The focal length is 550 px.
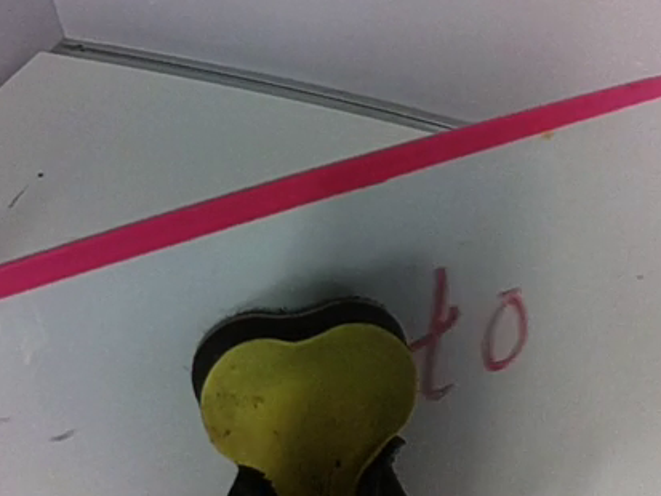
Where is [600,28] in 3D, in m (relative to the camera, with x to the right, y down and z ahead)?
(0.205, -0.161, 0.357)

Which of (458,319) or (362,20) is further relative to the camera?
(362,20)

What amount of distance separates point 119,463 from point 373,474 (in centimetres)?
5.6

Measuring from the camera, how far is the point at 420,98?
47.7cm

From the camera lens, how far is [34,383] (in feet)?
0.330

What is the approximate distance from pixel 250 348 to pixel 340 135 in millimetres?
375

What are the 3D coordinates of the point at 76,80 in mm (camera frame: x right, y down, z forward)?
(-264, -171, 513)

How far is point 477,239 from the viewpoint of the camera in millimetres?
105

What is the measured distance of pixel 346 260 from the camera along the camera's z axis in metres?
0.100

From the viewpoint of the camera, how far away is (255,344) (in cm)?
8.7

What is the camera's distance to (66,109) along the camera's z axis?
0.485 metres

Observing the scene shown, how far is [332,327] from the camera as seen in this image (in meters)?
0.091

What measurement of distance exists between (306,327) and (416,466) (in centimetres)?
4.3

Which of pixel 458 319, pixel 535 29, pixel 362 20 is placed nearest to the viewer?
pixel 458 319

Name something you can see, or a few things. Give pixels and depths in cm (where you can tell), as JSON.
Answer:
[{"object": "yellow eraser", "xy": [309, 405], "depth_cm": 8.3}, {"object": "board", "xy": [580, 292]}]

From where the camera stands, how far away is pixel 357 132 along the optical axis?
447mm

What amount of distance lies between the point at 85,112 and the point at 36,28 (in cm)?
18.9

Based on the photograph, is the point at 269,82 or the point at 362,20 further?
the point at 269,82
